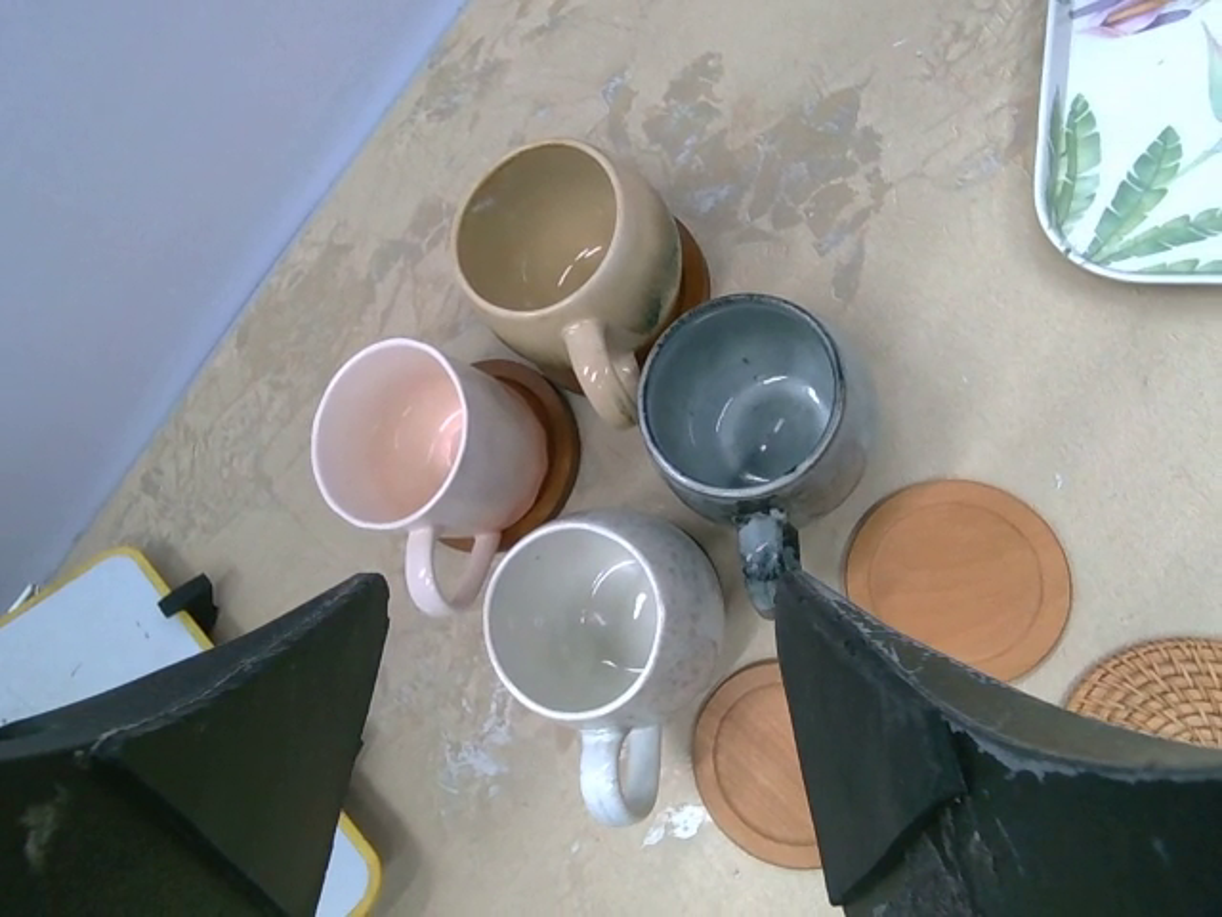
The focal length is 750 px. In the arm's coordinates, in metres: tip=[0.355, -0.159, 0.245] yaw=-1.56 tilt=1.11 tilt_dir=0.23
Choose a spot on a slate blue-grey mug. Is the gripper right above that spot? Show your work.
Slate blue-grey mug: pixel (757, 411)
Going straight down, the gripper lands at: (789, 619)
Gap right in the image: about -0.007 m
Gap up in the image: about 0.097 m
Image right, in the arm's axes = (cos(yaw), sin(yaw)) = (cos(-1.56), sin(-1.56)) = (0.011, -1.000)
Image up, in the arm's axes = (-sin(yaw), cos(yaw)) = (1.000, 0.011)
Move = gap right * image right + gap up * image up = -0.007 * (0.011, -1.000) + 0.097 * (1.000, 0.011) = (0.097, 0.008) m
New position = tip + move = (0.355, -0.159) + (0.097, 0.008) = (0.452, -0.151) m
Distance to move = sqrt(0.097^2 + 0.008^2) = 0.097 m
Lined up (within 0.02 m)? 0.097 >= 0.02, so no
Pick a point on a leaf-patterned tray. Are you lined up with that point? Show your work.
Leaf-patterned tray: pixel (1131, 106)
Going straight down, the gripper lands at: (789, 619)
Gap right in the image: about 0.164 m
Gap up in the image: about 0.219 m
Image right, in the arm's axes = (cos(yaw), sin(yaw)) = (cos(-1.56), sin(-1.56)) = (0.011, -1.000)
Image up, in the arm's axes = (-sin(yaw), cos(yaw)) = (1.000, 0.011)
Move = gap right * image right + gap up * image up = 0.164 * (0.011, -1.000) + 0.219 * (1.000, 0.011) = (0.221, -0.162) m
New position = tip + move = (0.355, -0.159) + (0.221, -0.162) = (0.576, -0.321) m
Distance to move = sqrt(0.221^2 + (-0.162)^2) = 0.274 m
Lined up (within 0.02 m)? 0.274 >= 0.02, so no
